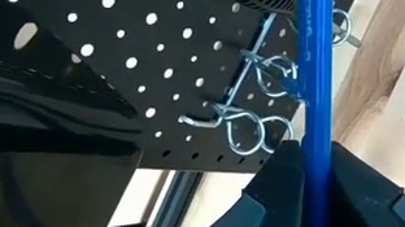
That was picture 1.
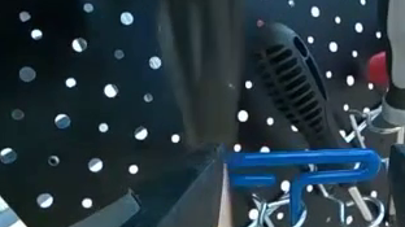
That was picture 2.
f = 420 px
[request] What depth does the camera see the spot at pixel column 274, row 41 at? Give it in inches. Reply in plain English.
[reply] Depth: 7.7 inches.
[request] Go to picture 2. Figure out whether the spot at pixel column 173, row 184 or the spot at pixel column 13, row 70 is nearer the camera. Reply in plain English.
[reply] the spot at pixel column 173, row 184
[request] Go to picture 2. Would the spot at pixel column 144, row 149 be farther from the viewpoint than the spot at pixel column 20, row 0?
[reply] Yes.
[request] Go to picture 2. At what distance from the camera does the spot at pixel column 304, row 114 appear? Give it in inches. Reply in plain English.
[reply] The depth is 8.0 inches.
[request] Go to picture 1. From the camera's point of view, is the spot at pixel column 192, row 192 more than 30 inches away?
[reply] No.
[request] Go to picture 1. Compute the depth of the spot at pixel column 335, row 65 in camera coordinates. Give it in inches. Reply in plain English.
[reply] Close to 13.5 inches.
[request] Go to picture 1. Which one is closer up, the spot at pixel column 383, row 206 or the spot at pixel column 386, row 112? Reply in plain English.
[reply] Pretty sure it's the spot at pixel column 383, row 206.
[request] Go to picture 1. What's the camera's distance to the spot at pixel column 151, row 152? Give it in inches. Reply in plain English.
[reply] The depth is 10.6 inches.
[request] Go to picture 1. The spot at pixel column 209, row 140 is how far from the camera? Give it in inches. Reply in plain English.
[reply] I'd estimate 11.8 inches.
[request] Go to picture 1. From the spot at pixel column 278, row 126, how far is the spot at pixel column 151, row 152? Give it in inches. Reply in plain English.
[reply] Just about 4.6 inches.
